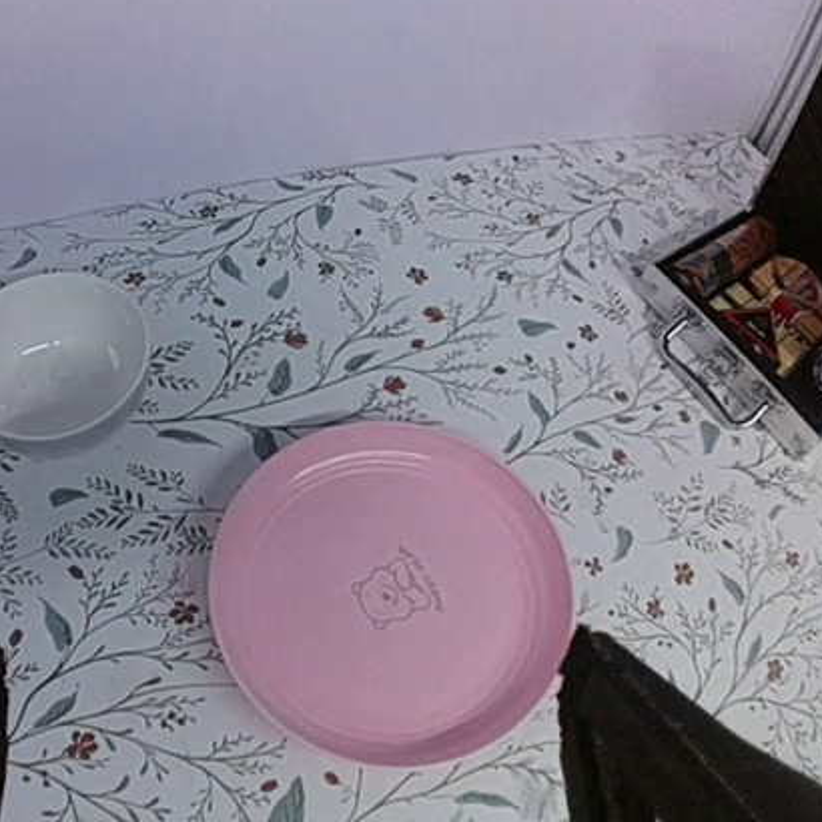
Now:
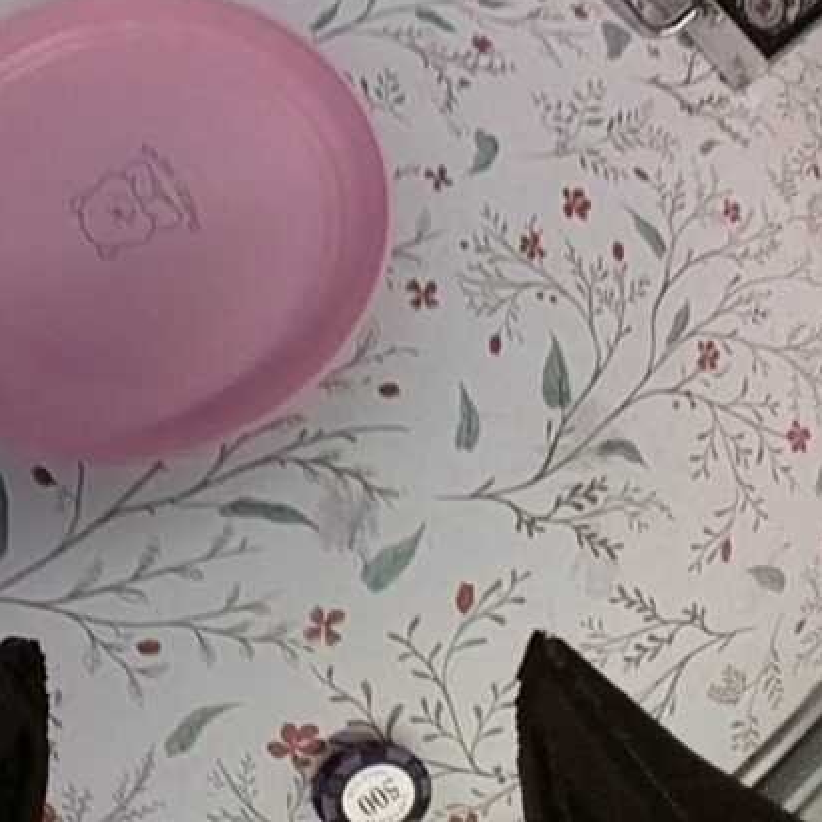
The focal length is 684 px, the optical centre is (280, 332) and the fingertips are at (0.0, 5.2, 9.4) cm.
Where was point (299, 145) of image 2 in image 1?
[508, 552]
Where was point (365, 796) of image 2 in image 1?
out of view
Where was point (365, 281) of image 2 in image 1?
[558, 649]
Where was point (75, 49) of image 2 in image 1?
[348, 466]
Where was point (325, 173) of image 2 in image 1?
[528, 574]
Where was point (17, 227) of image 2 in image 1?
[313, 601]
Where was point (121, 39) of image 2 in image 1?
[381, 462]
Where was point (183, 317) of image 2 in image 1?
[432, 673]
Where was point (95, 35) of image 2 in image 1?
[363, 457]
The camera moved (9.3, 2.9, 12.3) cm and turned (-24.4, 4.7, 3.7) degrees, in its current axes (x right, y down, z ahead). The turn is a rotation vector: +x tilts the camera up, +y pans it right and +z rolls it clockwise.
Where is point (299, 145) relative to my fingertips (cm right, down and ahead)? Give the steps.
In image 1: (508, 552)
Lens distortion: too large to triangulate
Depth ≈ 27.0 cm
Right of the camera ≈ 0.8 cm
Down from the camera ≈ -7.6 cm
From the fingertips = (right, down, depth) - fingertips = (0.8, -7.6, 27.0) - (0.0, 5.2, 9.4) = (0.8, -12.8, 17.6) cm
Would the fingertips close on that exact spot? no
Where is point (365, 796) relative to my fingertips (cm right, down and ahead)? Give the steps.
In image 1: out of view, so can't triangulate
Depth ≈ 19.9 cm
Right of the camera ≈ 3.0 cm
Down from the camera ≈ 16.1 cm
From the fingertips = (right, down, depth) - fingertips = (3.0, 16.1, 19.9) - (0.0, 5.2, 9.4) = (3.0, 10.9, 10.5) cm
Would the fingertips close on that exact spot? no
